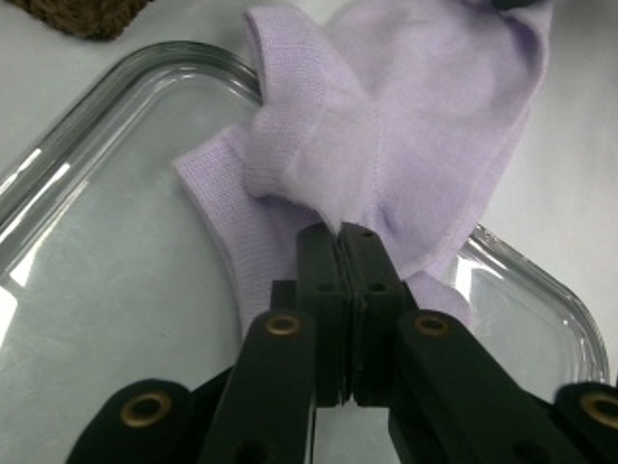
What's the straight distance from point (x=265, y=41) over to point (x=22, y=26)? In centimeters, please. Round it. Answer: ~8 centimeters
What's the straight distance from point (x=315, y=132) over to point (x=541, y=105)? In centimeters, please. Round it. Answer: ~15 centimeters
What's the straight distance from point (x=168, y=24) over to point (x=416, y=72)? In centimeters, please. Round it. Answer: ~9 centimeters
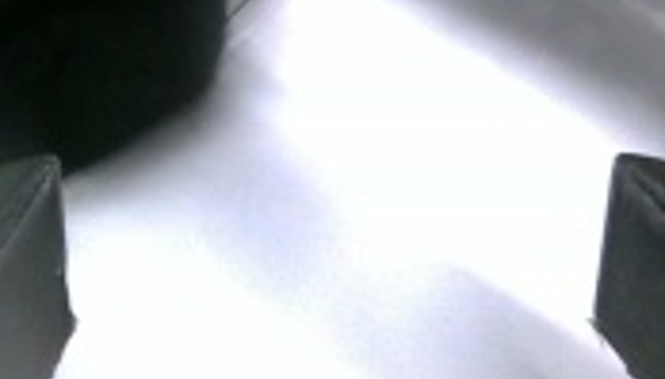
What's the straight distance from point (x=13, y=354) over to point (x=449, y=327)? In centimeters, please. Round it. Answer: ~8 centimeters
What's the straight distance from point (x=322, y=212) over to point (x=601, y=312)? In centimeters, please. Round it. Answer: ~6 centimeters
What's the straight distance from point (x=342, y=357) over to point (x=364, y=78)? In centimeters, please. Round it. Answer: ~5 centimeters
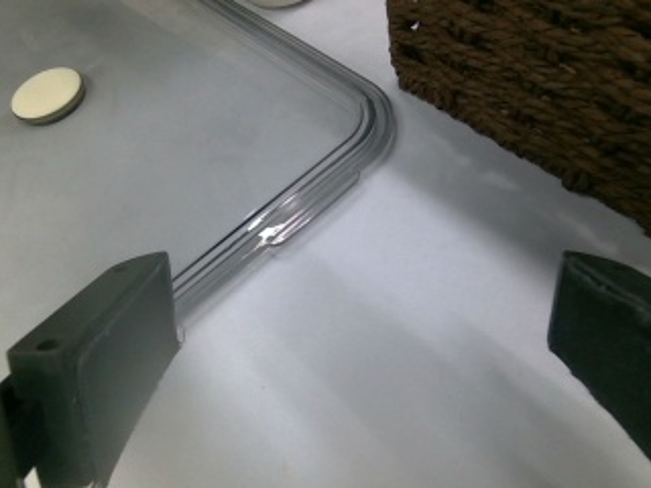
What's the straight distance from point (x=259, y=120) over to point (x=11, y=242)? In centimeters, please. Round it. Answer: ~11 centimeters
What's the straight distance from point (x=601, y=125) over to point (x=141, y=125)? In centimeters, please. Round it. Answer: ~18 centimeters
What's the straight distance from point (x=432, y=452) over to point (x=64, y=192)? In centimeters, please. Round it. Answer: ~17 centimeters
